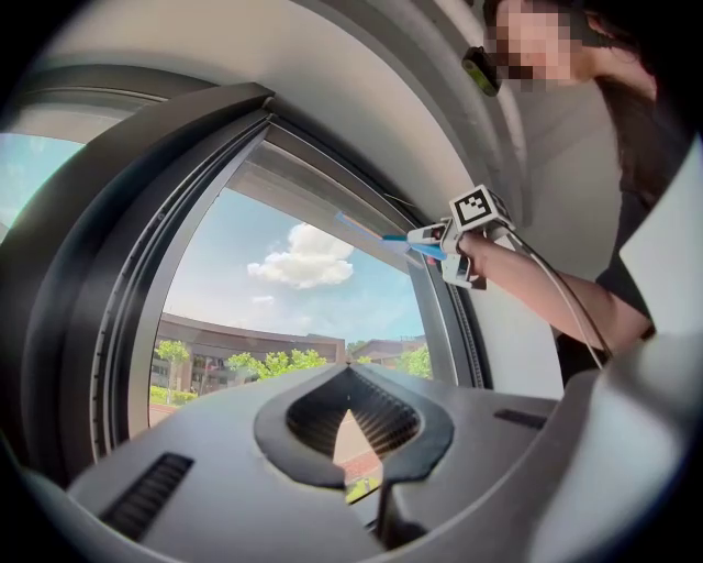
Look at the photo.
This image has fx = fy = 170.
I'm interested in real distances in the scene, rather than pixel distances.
[request] How far is it from the point at (214, 298) over to the point at (456, 374)? Use a full sentence.
[reply] The distance from the point at (214, 298) to the point at (456, 374) is 0.77 metres.
[request] Which has the larger depth value, the point at (214, 298) or the point at (393, 181)? Use a full sentence.
[reply] Between the point at (393, 181) and the point at (214, 298), the one that lies farther from the camera is the point at (393, 181).
[request] What's the z-distance of the point at (456, 374) from the camera? Use a full sentence.
[reply] The point at (456, 374) is at a depth of 0.50 metres.
[request] Give me the direct distance from the point at (376, 261) to the point at (393, 181). Use a full sentence.
[reply] Going straight from the point at (376, 261) to the point at (393, 181) covers 0.33 metres.
[request] Find the depth of the point at (419, 415). Use a full sentence.
[reply] The image puts the point at (419, 415) at a depth of 0.05 metres.
[request] How much further away from here is the point at (376, 261) than the point at (456, 212)? Use a full sentence.
[reply] The point at (376, 261) is farther from the camera than the point at (456, 212) by 0.38 metres.
